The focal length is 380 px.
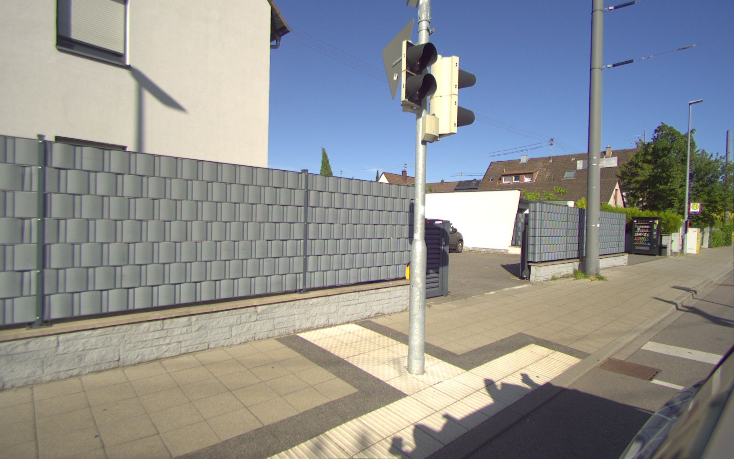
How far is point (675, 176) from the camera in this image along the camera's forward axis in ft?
92.5

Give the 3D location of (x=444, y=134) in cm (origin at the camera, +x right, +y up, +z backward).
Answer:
(85, 89, -392)

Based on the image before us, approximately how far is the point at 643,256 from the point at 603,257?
26.1 feet

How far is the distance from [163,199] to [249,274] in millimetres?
1148

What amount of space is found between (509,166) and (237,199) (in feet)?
182

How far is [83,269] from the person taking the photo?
322 centimetres

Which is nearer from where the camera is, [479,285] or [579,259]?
[479,285]

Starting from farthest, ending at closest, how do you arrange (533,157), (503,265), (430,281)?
(533,157)
(503,265)
(430,281)

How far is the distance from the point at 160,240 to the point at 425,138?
2686 mm

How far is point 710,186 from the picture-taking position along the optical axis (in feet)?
93.8

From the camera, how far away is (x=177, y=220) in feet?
12.2

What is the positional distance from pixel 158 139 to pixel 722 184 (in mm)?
36563

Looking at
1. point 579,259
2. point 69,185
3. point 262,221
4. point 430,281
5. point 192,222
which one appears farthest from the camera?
point 579,259

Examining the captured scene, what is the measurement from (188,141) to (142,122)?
970mm

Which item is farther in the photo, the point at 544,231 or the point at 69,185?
the point at 544,231

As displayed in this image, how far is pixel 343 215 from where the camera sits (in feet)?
16.9

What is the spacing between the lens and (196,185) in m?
3.85

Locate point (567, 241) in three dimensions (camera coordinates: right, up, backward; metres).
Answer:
(5.66, -0.43, -10.45)

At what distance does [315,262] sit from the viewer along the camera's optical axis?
4844 millimetres

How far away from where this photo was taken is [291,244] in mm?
4620

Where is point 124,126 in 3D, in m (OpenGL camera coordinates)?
(-4.83, 1.93, -7.70)

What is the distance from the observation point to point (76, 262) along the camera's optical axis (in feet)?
10.5

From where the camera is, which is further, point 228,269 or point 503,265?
point 503,265
